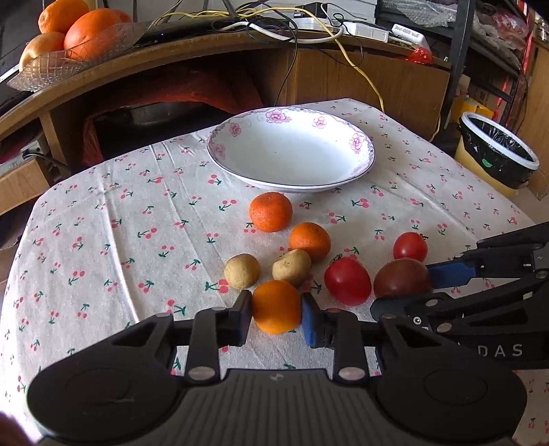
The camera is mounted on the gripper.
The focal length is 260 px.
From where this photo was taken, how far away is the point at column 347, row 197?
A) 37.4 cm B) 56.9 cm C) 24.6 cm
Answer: C
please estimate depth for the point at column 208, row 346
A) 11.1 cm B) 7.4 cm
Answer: B
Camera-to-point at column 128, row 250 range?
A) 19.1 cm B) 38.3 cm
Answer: A
